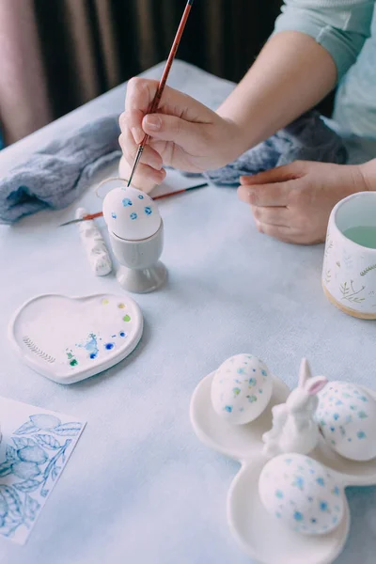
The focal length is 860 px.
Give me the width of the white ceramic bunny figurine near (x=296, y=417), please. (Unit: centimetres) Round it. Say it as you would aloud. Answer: three centimetres
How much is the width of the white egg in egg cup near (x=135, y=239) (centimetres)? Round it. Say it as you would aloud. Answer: four centimetres
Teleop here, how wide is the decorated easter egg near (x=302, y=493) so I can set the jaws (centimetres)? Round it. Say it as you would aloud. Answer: five centimetres
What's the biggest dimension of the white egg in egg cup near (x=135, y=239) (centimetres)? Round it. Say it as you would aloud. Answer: nine centimetres
